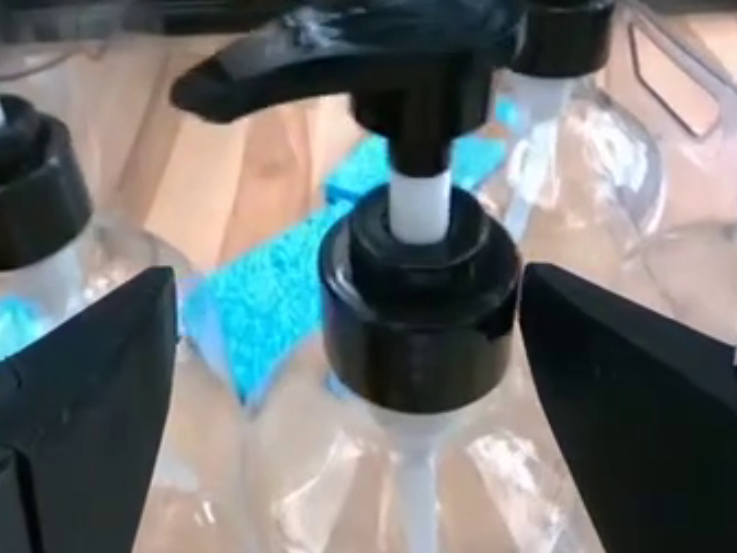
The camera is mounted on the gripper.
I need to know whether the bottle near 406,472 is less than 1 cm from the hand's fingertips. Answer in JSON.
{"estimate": false}
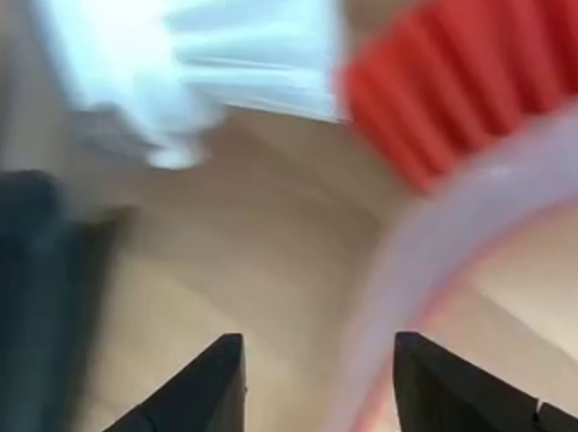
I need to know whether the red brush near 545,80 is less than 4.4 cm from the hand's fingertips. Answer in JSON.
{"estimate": false}
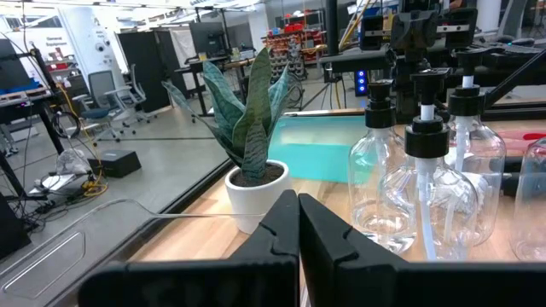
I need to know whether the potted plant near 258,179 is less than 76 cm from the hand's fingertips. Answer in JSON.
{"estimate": true}
